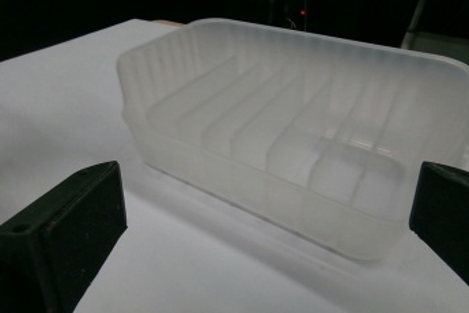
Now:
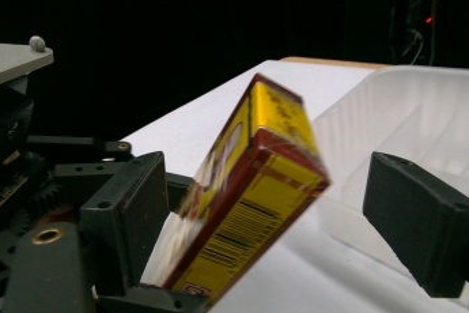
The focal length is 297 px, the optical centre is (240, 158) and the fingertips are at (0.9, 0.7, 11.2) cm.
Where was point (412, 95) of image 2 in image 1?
[230, 46]
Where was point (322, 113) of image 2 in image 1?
[137, 47]
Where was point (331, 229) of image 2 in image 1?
[149, 159]
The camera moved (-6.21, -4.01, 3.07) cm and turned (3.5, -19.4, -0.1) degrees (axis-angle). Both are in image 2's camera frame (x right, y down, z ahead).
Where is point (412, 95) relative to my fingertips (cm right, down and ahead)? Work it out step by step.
In image 1: (230, 46)
Lens distortion: small
Without the rotation = (230, 46) rotated by (-3.5, 19.4, 0.1) degrees = (333, 62)
Shift in x = 333 − 412 = -79 px
Pixels from centre = 333 − 240 = 93 px
Depth = (focal length × move right − pixels from centre × move ahead) ÷ shift = (297 × (-6.21) − 93 × 3.07) ÷ (-79) = (-1844.37 − 285.51) ÷ (-79) = -2129.88 ÷ (-79) = 27.0 cm
Right of the camera ≈ 15.8 cm
Down from the camera ≈ -5.8 cm
Offset = (right, down, depth) − fingertips = (15.8, -5.8, 27.0) − (0.9, 0.7, 11.2) = (14.9, -6.5, 15.8) cm
Between the fingers? no
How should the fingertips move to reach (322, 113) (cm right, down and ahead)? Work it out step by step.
In image 1: (137, 47)
Lens distortion: small
Without the rotation = (137, 47) rotated by (-3.5, 19.4, 0.1) degrees = (243, 73)
Shift in x = 243 − 322 = -79 px
Pixels from centre = 243 − 240 = 3 px
Depth = (focal length × move right − pixels from centre × move ahead) ÷ shift = (297 × (-6.21) − 3 × 3.07) ÷ (-79) = (-1844.37 − 9.21) ÷ (-79) = -1853.58 ÷ (-79) = 23.5 cm
Right of the camera ≈ 6.6 cm
Down from the camera ≈ -3.6 cm
Offset = (right, down, depth) − fingertips = (6.6, -3.6, 23.5) − (0.9, 0.7, 11.2) = (5.7, -4.3, 12.3) cm
Between the fingers? no
